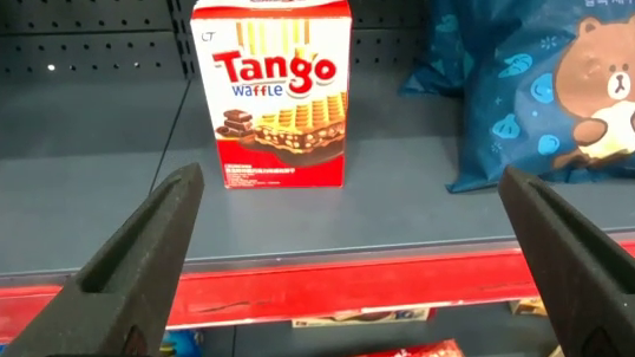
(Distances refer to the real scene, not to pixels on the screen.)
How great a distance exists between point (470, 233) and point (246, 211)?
171mm

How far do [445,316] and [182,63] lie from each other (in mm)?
601

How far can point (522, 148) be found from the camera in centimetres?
28.7

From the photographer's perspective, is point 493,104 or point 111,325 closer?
point 111,325

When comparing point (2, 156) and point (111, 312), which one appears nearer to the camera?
point (111, 312)

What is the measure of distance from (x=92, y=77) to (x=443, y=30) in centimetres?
40.6

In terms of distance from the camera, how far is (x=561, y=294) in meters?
0.088

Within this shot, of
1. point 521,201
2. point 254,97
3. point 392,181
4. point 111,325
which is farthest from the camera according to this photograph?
point 392,181

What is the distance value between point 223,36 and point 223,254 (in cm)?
14.4

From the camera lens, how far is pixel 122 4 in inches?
16.81

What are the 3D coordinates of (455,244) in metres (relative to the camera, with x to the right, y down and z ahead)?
(0.099, 0.047, 0.274)

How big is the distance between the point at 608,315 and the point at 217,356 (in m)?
0.689

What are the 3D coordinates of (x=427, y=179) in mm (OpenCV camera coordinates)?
(96, 1, 331)

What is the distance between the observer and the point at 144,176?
1.105 ft

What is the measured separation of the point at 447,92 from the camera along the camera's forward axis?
1.428 feet

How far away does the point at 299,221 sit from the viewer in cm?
29.3

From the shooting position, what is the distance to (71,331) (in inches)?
2.60

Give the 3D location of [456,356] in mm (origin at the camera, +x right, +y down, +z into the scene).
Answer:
(193, 247, 521)

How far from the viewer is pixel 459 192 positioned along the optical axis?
1.037 feet

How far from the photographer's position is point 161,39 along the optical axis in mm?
450

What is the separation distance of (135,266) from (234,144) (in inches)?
8.55

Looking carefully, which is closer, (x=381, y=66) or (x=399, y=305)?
(x=399, y=305)

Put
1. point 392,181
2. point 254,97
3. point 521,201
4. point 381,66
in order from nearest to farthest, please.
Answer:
point 521,201
point 254,97
point 392,181
point 381,66
